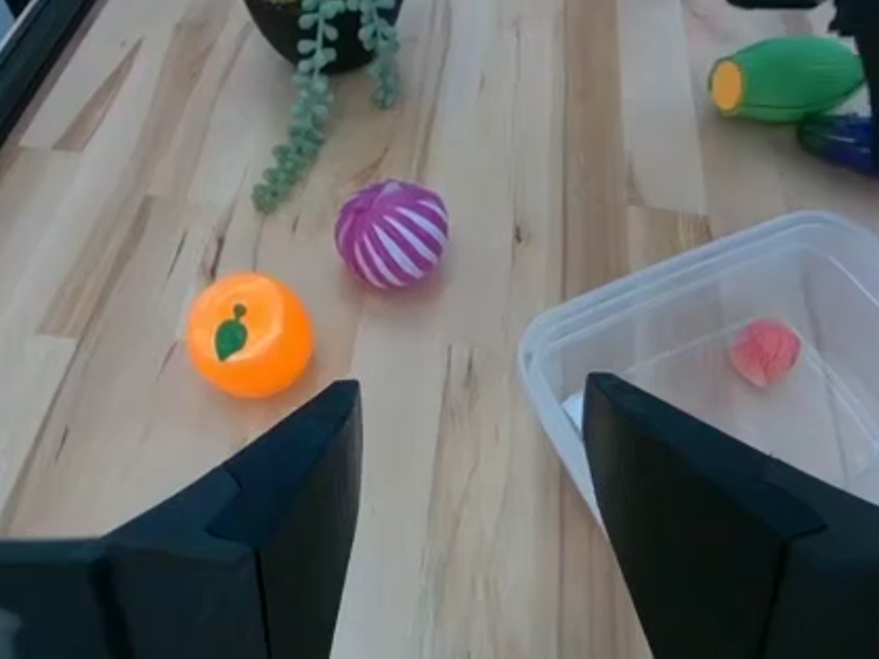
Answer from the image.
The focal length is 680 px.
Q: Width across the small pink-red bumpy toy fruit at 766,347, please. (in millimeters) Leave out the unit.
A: 30
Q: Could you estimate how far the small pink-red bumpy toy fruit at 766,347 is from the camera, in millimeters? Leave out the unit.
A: 304
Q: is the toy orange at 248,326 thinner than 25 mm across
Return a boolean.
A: false
